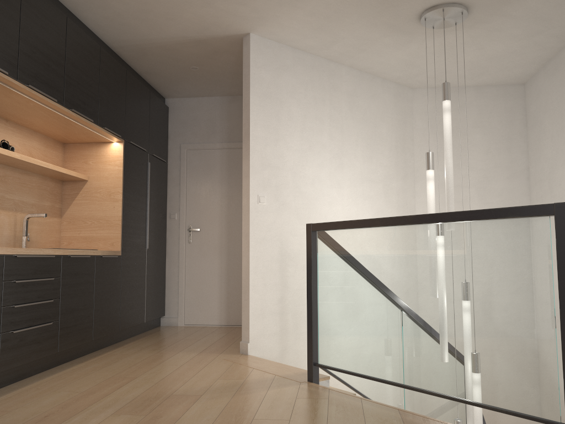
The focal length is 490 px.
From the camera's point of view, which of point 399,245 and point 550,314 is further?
point 399,245

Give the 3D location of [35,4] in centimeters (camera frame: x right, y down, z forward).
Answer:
(-166, -139, 329)

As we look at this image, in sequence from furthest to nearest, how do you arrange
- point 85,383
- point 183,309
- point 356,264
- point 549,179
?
point 183,309
point 549,179
point 85,383
point 356,264

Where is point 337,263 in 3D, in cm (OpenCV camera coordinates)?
(34, 32, 299)

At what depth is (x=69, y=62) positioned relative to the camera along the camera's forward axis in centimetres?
370

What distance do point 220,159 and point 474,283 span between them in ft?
13.0

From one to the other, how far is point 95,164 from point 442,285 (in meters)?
3.48

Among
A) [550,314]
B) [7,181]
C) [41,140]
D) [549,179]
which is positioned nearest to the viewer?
[550,314]

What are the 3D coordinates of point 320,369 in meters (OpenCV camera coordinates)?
(0.34, 1.42, 4.41)

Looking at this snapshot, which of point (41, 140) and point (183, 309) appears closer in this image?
point (41, 140)

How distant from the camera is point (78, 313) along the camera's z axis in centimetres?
377

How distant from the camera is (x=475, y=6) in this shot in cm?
377

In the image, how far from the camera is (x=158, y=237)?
550cm

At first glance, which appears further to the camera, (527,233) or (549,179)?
(549,179)

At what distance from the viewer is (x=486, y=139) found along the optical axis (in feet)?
17.9

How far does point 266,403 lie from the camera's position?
2.63 m

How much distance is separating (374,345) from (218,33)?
2913 millimetres

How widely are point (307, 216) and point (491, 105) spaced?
266 centimetres

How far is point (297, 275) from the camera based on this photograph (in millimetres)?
4325

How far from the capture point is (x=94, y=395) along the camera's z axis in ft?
9.23

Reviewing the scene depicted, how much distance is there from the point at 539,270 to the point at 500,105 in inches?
155

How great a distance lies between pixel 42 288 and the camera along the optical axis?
332 cm

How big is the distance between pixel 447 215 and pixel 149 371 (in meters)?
2.28
